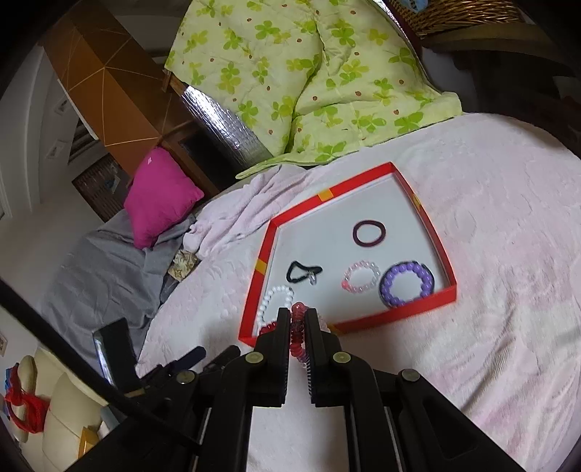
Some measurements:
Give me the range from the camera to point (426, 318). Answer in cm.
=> Roughly 18.3cm.
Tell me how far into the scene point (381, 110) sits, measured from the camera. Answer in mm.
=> Maybe 566mm.
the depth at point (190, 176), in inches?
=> 34.4in or so.
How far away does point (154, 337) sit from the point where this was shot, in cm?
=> Approximately 52.1cm.
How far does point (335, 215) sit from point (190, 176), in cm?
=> I get 78.4cm.
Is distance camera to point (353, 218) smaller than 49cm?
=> Yes
